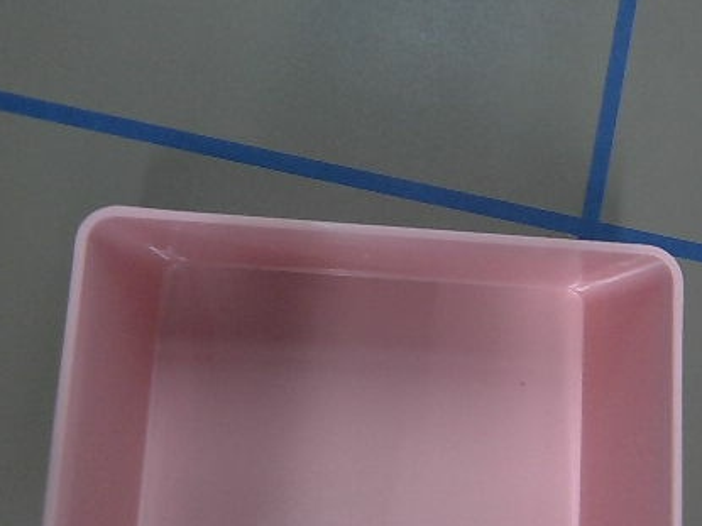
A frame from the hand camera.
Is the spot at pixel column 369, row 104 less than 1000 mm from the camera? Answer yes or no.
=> yes
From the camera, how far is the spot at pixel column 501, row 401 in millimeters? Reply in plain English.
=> The spot at pixel column 501, row 401 is at a depth of 408 mm.
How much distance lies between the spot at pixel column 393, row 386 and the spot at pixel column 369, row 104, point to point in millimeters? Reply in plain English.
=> The 3D distance between the spot at pixel column 393, row 386 and the spot at pixel column 369, row 104 comes to 153 mm.
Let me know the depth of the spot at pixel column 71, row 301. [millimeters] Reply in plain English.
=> The spot at pixel column 71, row 301 has a depth from the camera of 314 mm.
